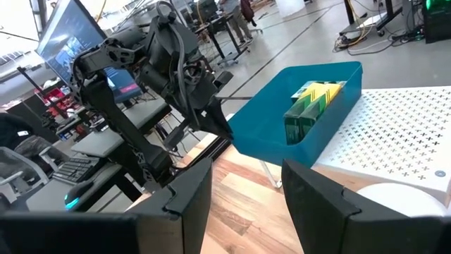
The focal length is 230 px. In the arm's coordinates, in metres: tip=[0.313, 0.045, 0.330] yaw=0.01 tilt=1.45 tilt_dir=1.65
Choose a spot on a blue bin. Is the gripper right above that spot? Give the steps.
Blue bin: at (256, 123)
Going straight down, the gripper lands: below the image
Offset right in the image ≈ -0.032 m
Offset up in the image ≈ 0.378 m
Image right, in the arm's axes = (cos(yaw), sin(yaw)) = (cos(0.01), sin(0.01)) = (1.000, 0.010)
Image up, in the arm's axes = (-sin(yaw), cos(yaw)) = (-0.010, 1.000)
Move = offset right · image right + offset up · image up = -0.032 · (1.000, 0.010) + 0.378 · (-0.010, 1.000) = (-0.036, 0.378) m
New position = tip + move = (0.313, 0.045) + (-0.036, 0.378) = (0.277, 0.423) m
Length of the move = √((-0.036)² + 0.378²) = 0.380 m
Lined up (within 0.02 m)? 0.380 ≥ 0.02, so no
